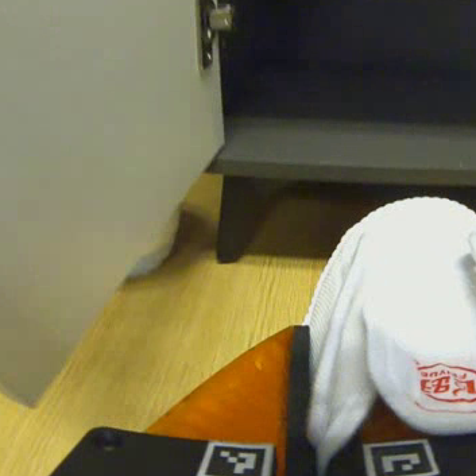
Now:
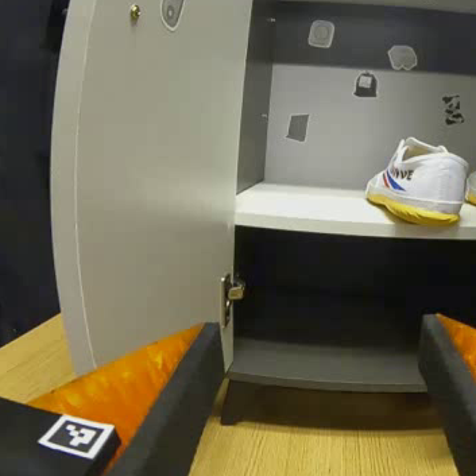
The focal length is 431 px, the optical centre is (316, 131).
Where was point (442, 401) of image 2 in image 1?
on the gripper
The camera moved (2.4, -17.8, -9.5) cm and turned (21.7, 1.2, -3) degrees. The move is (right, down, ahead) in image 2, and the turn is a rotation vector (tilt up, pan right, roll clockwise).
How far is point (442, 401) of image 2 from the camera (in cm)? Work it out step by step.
Same point in image 1: it moves with the camera, so can't triangulate
Depth by eye ≈ 10.4 cm
